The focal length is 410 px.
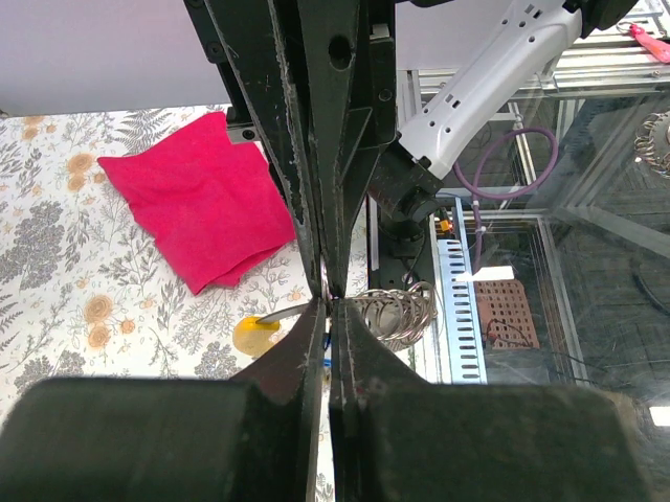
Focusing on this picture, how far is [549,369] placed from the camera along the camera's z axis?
469 mm

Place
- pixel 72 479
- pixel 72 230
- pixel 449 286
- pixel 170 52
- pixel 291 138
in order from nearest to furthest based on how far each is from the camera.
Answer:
pixel 72 479 → pixel 291 138 → pixel 449 286 → pixel 72 230 → pixel 170 52

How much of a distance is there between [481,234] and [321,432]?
12.98 inches

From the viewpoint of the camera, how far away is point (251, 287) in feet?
1.793

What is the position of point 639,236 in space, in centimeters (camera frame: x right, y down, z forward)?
(40.4, -2.6, 53.9)

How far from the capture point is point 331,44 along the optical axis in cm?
12.2

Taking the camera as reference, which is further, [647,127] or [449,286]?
[647,127]

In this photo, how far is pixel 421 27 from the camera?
65.1 cm

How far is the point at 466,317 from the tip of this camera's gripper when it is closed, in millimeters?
396

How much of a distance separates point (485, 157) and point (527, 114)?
123mm

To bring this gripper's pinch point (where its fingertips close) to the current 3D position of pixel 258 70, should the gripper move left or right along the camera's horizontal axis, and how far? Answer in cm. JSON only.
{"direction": "left", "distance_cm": 2.1}

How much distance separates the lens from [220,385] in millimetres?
33

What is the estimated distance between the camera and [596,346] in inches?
18.80

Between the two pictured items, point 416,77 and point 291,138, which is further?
point 416,77

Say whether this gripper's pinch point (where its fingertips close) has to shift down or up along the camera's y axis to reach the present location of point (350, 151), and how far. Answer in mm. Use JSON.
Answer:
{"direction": "up", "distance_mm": 58}

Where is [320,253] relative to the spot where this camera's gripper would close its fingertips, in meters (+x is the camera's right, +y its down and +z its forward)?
(-0.002, -0.020, -0.010)

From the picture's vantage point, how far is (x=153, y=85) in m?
0.738

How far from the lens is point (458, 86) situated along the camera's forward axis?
0.413 meters

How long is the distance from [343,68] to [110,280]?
55.6cm

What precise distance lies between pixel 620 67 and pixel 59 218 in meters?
0.954

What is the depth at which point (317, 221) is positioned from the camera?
13.7 cm

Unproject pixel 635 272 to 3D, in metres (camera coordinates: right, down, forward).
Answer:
(0.383, 0.020, 0.517)

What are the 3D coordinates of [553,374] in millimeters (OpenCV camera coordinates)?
(249, 137, 466)

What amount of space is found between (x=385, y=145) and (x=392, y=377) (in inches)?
5.19

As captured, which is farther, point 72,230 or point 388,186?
point 72,230

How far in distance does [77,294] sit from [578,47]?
0.910m

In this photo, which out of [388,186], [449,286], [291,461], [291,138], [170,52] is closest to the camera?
[291,461]
